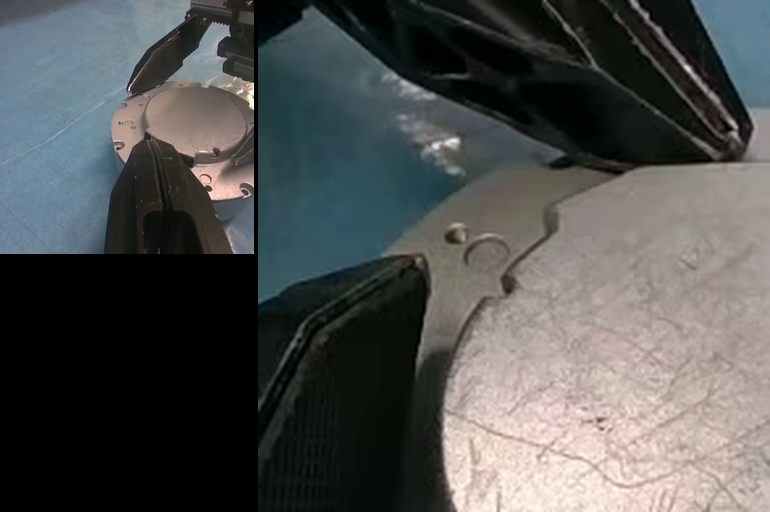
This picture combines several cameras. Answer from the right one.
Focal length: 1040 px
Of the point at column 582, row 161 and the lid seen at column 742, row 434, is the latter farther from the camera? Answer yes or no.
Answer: no
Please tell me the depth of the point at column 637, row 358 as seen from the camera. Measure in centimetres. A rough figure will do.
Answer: About 9 centimetres.
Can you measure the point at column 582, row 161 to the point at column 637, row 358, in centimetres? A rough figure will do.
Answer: Roughly 4 centimetres in a straight line.
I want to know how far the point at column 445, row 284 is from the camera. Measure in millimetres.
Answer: 107 millimetres.
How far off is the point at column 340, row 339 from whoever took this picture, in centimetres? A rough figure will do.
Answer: It's roughly 8 centimetres from the lens.
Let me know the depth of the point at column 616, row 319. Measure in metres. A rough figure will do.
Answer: I'd say 0.09 metres.
